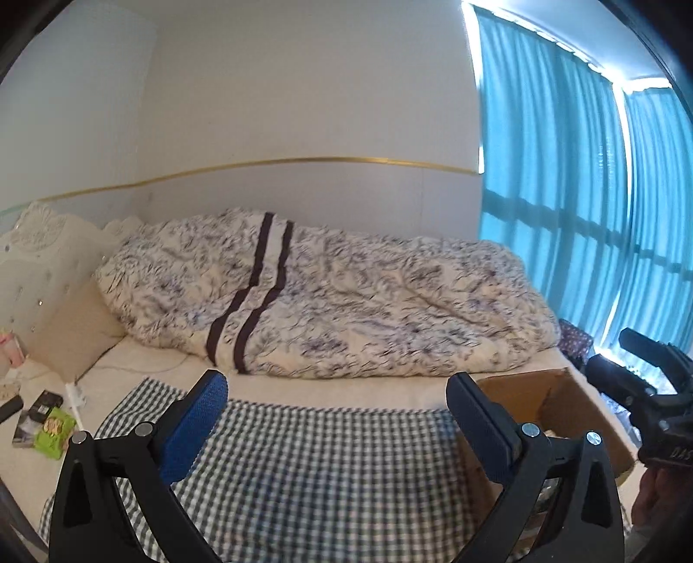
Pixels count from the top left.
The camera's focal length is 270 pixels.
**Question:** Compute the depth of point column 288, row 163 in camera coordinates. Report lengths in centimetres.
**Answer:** It's about 120.2 centimetres away.

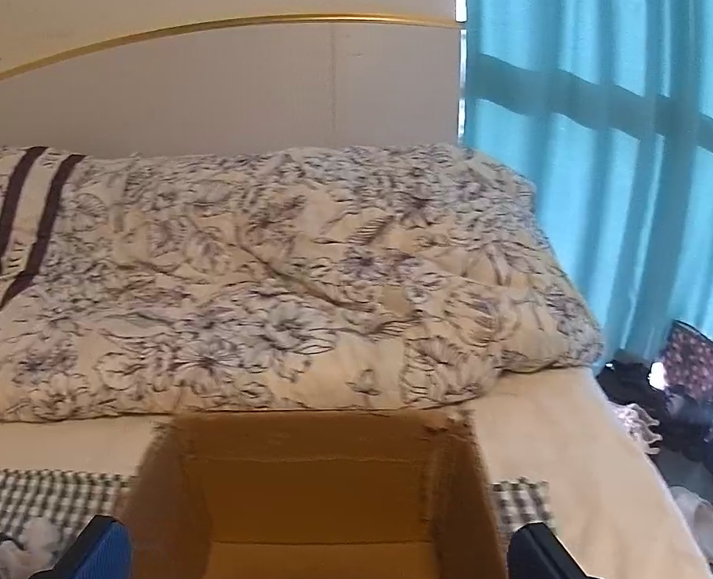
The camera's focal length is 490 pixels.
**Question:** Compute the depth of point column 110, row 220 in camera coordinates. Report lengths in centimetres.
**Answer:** It's about 91.5 centimetres away.

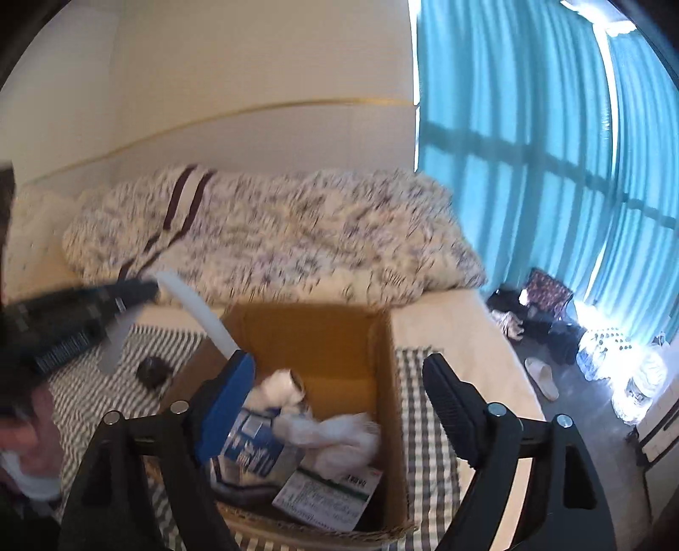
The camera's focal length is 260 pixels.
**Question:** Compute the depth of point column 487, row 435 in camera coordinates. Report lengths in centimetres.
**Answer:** It's about 6.8 centimetres away.

